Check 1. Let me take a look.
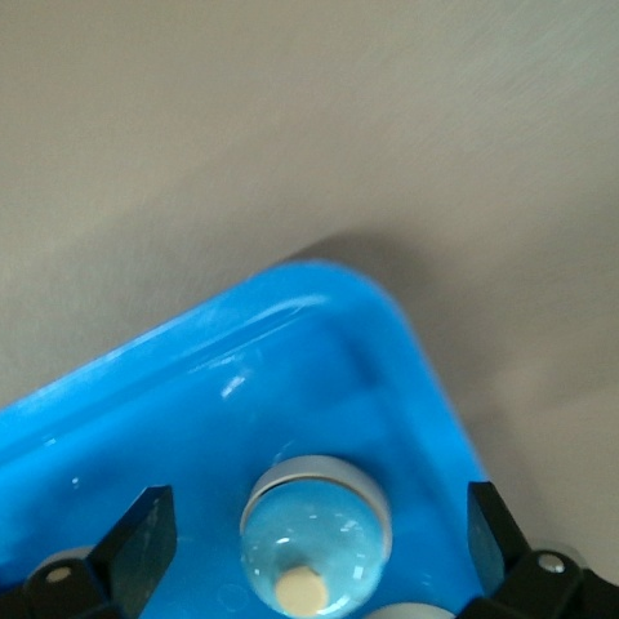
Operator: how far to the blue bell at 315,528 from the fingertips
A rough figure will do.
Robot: ~30 millimeters
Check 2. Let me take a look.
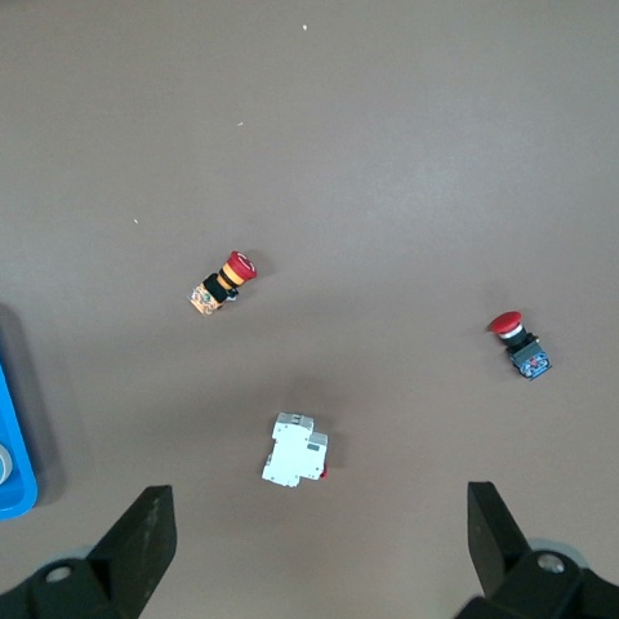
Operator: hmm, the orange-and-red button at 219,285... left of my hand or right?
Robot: left
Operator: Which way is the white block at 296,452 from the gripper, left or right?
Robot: left
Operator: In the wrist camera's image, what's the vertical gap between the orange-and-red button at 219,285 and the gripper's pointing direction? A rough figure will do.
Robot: up 42 millimeters
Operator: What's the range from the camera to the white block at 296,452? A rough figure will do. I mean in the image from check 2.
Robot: ~586 millimeters
